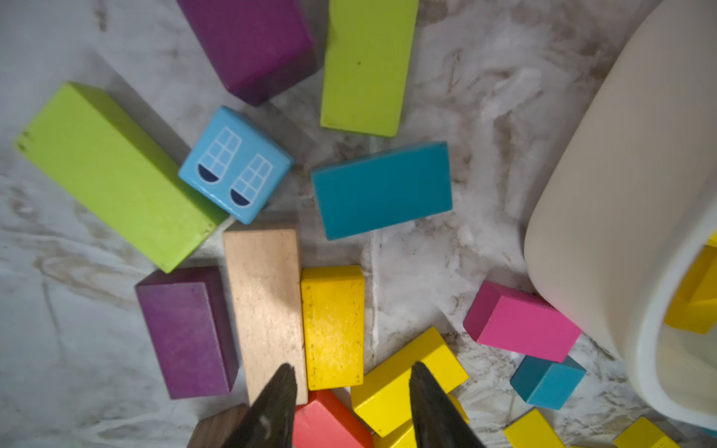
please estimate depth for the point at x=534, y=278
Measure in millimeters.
approximately 122 millimeters
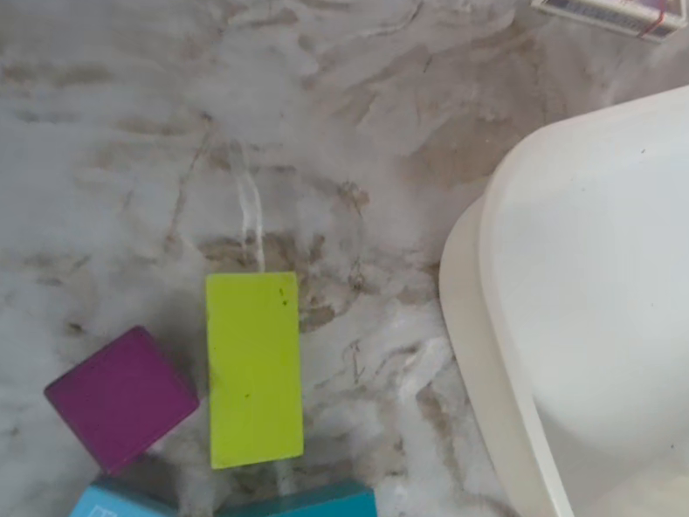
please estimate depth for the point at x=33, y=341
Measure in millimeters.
approximately 207 millimeters
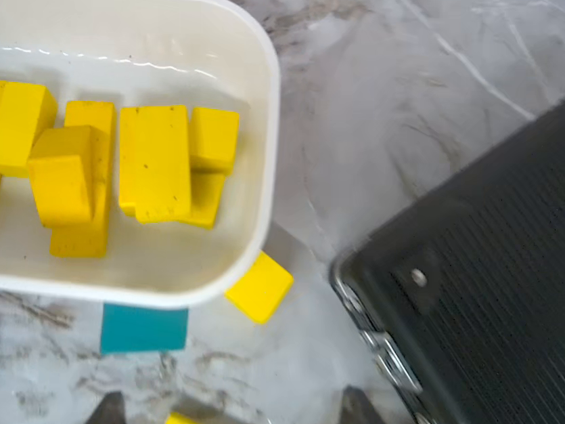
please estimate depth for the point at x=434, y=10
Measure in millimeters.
approximately 348 millimeters
